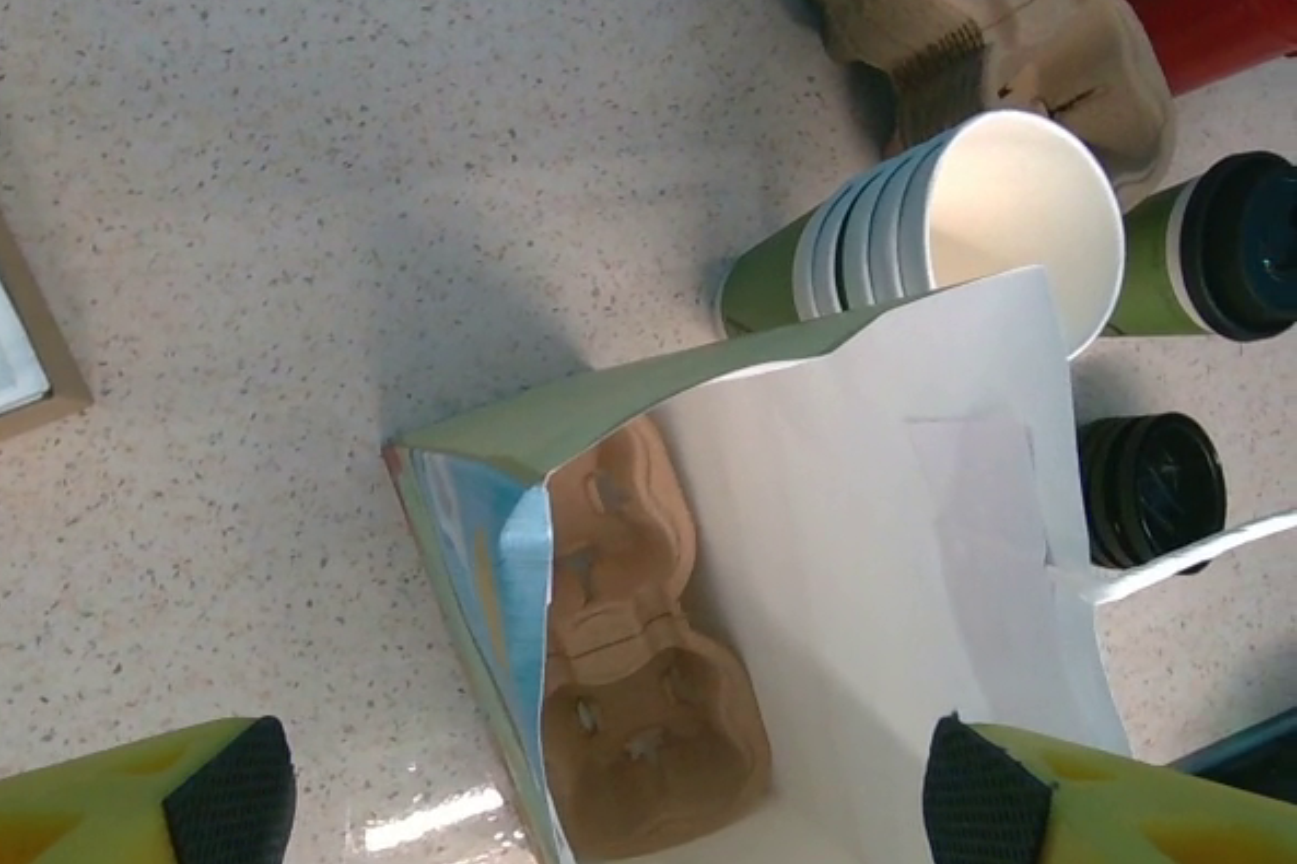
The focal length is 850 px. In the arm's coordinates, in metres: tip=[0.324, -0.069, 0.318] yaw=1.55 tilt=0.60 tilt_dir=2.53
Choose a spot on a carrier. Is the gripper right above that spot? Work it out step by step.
Carrier: at (631, 683)
Going straight down, the gripper lands at: (508, 668)
Gap right in the image ≈ 0.108 m
Gap up in the image ≈ -0.065 m
Image right, in the arm's axes = (cos(yaw), sin(yaw)) = (cos(1.55), sin(1.55)) = (0.021, 1.000)
Image up, in the arm's axes = (-sin(yaw), cos(yaw)) = (-1.000, 0.021)
Move = gap right × image right + gap up × image up = 0.108 × (0.021, 1.000) + (-0.065) × (-1.000, 0.021) = (0.067, 0.107) m
Target = tip + move = (0.324, -0.069) + (0.067, 0.107) = (0.391, 0.038) m
Length of the move = √(0.067² + 0.107²) = 0.126 m
Lined up (within 0.02 m)? 0.126 ≥ 0.02, so no
